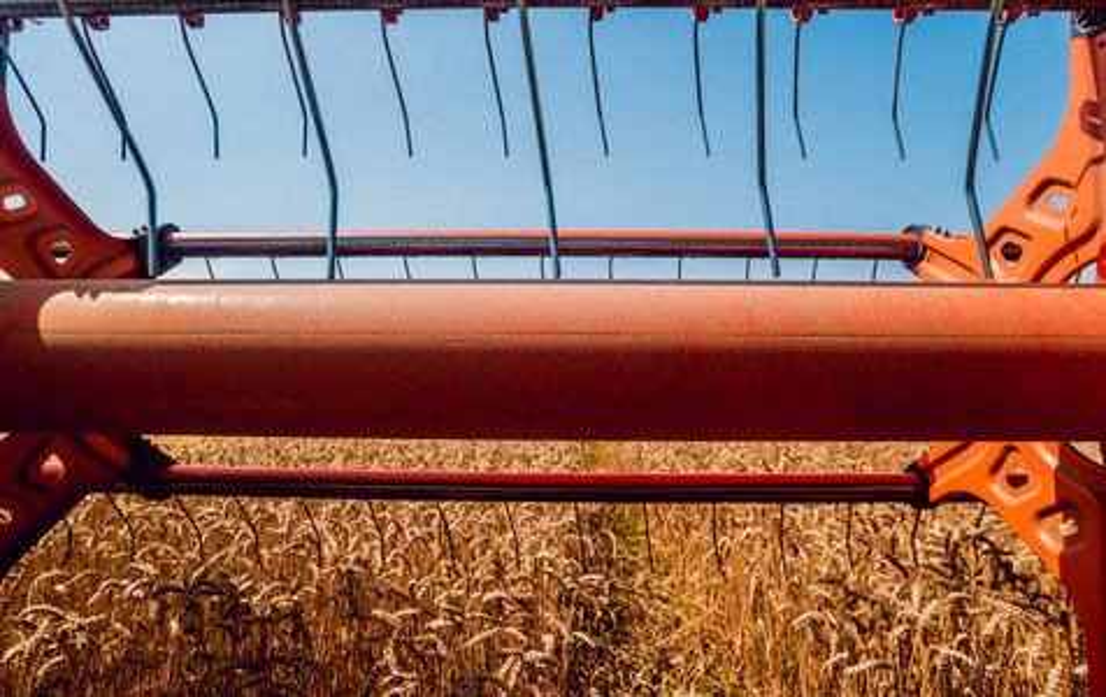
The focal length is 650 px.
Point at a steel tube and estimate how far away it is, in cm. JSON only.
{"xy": [535, 486], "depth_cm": 122.4}
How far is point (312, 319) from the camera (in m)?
0.728
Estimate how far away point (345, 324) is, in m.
0.726
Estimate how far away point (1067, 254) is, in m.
0.970
